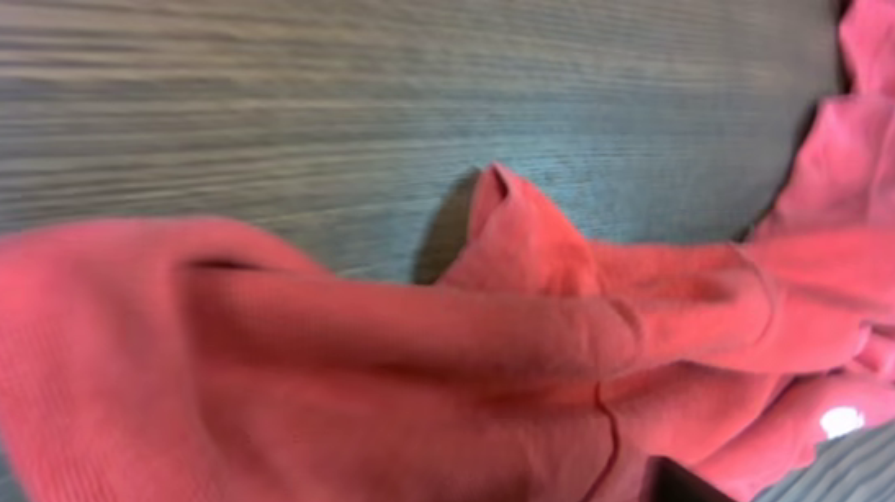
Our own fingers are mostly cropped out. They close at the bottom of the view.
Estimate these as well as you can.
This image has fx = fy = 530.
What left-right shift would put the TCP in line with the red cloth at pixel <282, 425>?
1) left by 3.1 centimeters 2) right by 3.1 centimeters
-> 1
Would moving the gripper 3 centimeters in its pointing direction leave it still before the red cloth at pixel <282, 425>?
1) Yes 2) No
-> 2
